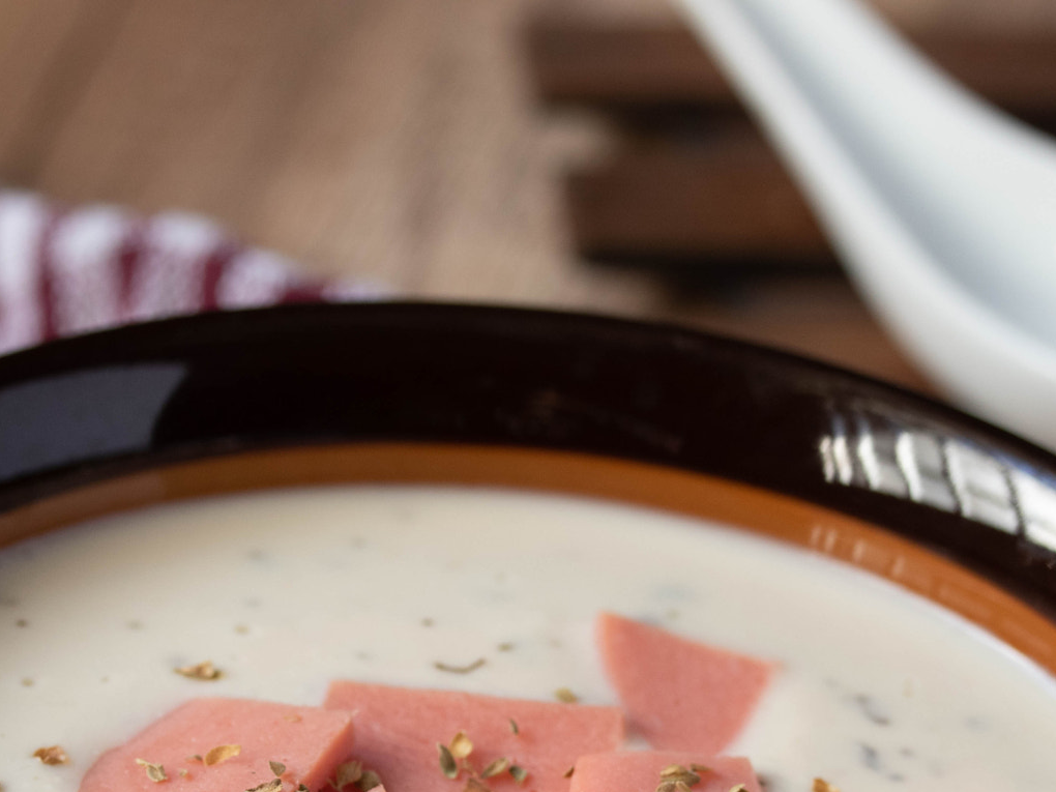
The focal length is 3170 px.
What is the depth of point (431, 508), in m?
0.310
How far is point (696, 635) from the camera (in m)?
0.296
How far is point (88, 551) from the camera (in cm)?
29.8
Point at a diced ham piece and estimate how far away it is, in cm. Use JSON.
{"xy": [487, 763], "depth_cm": 27.1}
